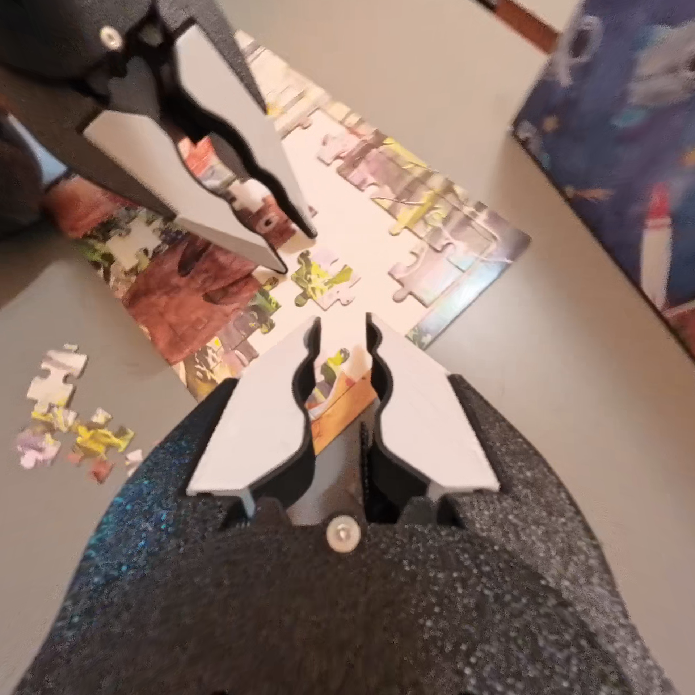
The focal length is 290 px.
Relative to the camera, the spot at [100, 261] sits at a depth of twenty-one centimetres.
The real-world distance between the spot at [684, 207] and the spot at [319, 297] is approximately eighteen centimetres.
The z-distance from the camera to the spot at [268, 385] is nine centimetres.
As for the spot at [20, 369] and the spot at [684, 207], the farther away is the spot at [20, 369].
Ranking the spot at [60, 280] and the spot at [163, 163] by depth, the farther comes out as the spot at [60, 280].
